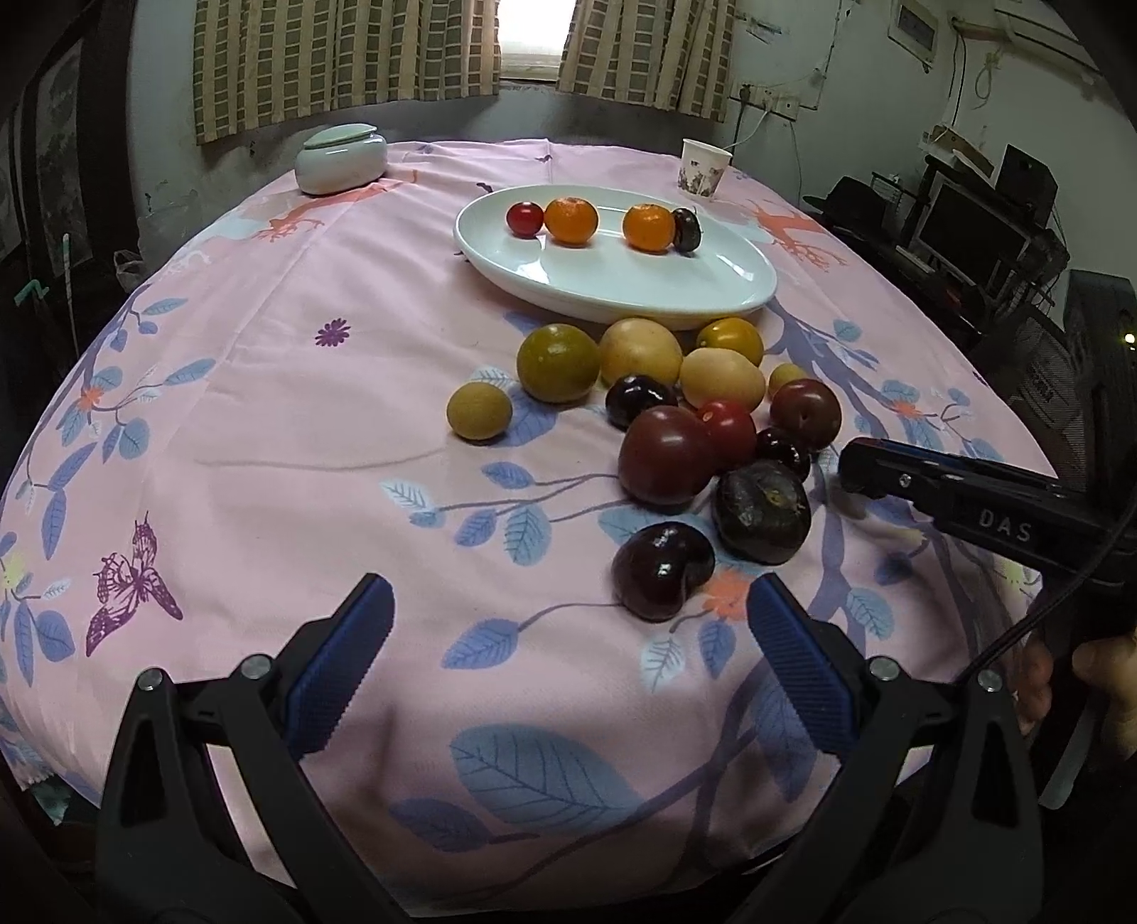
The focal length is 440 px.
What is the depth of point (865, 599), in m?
0.135
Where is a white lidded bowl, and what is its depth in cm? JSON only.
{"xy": [342, 160], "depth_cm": 42.3}
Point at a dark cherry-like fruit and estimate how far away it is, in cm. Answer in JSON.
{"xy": [659, 568], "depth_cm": 13.6}
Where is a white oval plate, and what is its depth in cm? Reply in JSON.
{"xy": [638, 291], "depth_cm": 29.9}
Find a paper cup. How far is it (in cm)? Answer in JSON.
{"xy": [702, 163], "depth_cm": 48.1}
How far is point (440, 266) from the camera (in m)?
0.307
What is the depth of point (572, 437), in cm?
20.2
